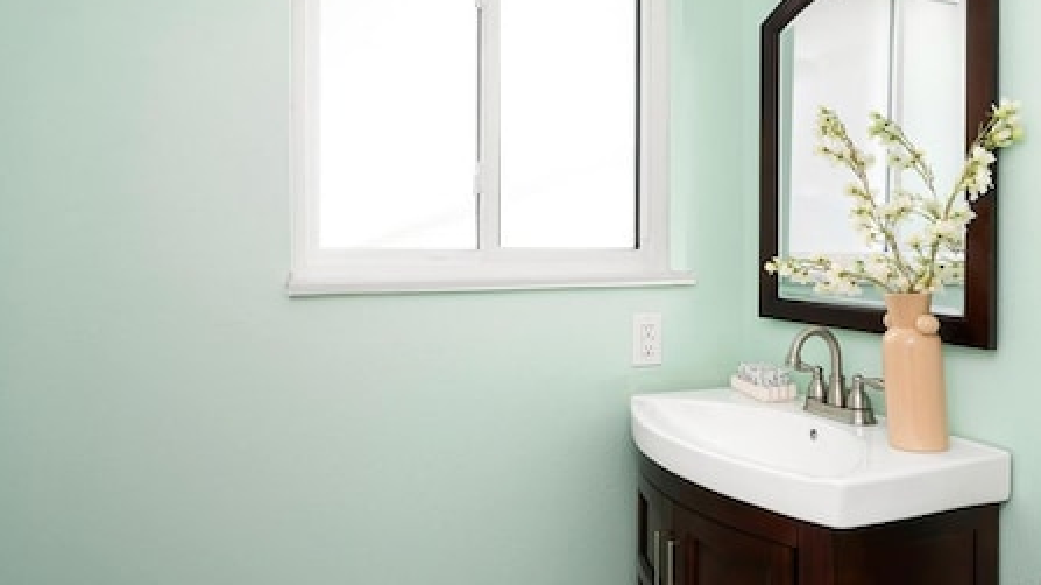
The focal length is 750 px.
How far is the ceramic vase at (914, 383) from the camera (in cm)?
128.7
